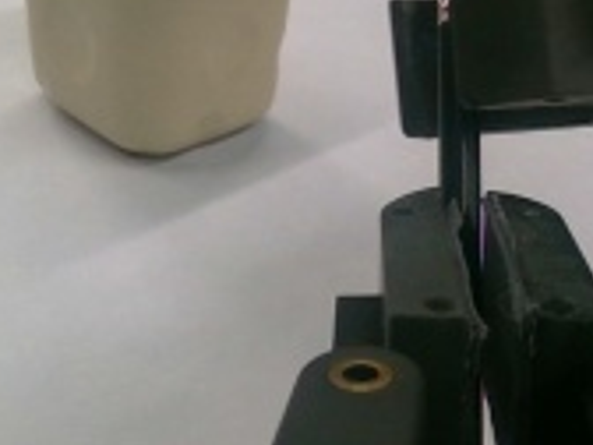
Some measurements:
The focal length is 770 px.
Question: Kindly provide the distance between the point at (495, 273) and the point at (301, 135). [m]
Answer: About 0.25 meters

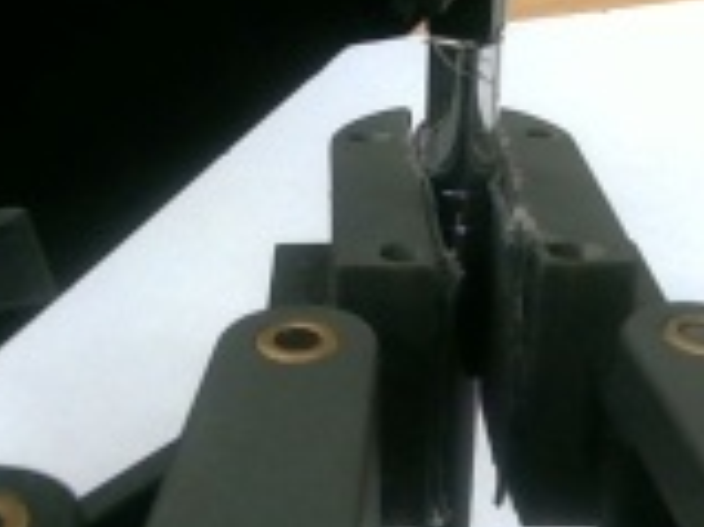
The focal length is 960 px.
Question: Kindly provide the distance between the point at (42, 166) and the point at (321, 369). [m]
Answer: About 1.17 meters

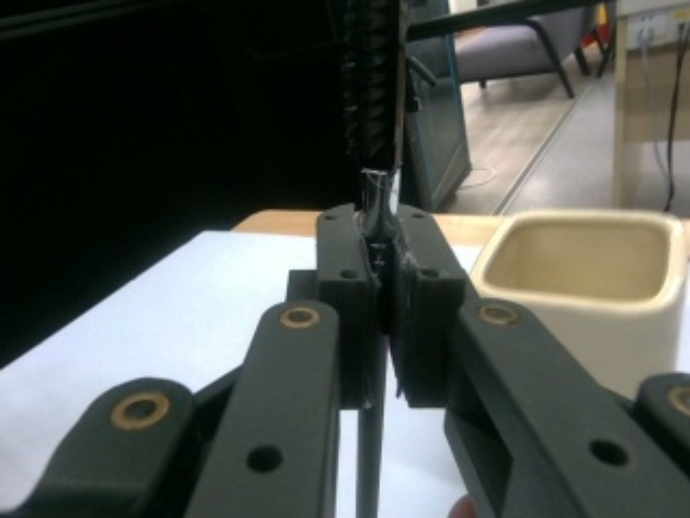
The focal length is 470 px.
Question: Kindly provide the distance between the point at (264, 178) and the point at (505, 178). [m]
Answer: About 1.24 meters

